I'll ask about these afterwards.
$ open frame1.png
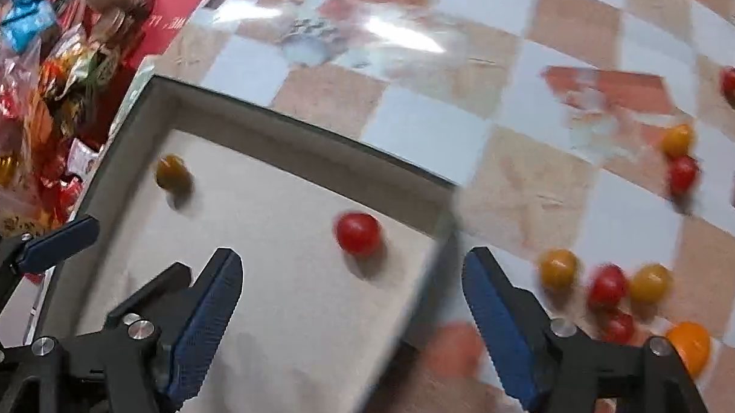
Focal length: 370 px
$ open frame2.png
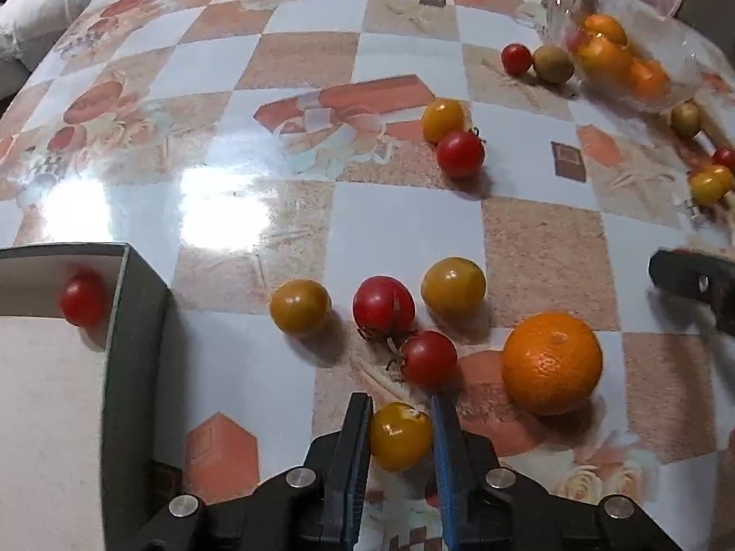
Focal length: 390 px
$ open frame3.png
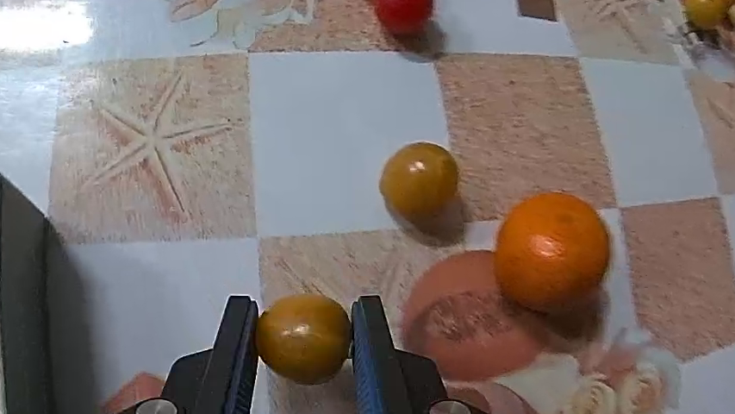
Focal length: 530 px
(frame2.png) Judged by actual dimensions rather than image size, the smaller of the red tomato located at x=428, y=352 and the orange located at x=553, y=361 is the red tomato.
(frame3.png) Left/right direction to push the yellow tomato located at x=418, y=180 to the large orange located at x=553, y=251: right.
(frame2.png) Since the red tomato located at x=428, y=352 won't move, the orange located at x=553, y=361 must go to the left in the image to meet it.
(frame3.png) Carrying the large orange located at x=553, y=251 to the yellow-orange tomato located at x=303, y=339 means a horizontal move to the left in the frame.
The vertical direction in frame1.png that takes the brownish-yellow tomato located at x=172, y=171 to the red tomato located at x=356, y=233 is down.
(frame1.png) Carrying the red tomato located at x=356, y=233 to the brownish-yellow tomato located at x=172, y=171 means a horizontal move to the left in the frame.
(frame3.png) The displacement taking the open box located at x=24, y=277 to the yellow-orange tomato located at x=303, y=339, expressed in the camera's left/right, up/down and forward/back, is 7.6 cm to the right, 0.7 cm down and 1.9 cm back.
